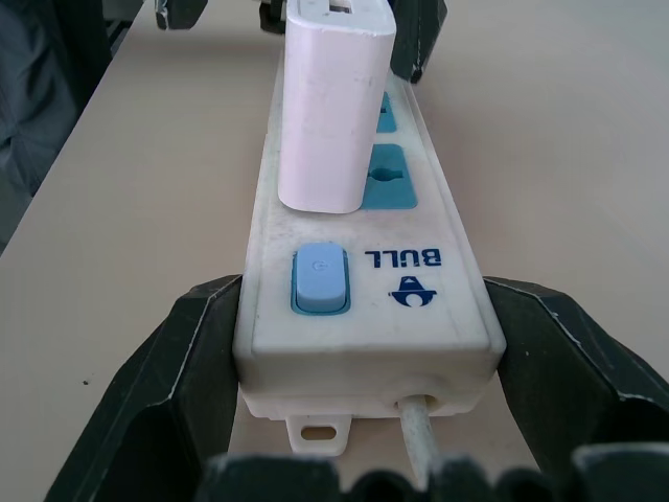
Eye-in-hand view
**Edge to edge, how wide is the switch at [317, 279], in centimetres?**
1.2 cm

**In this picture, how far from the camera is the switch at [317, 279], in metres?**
0.087 m

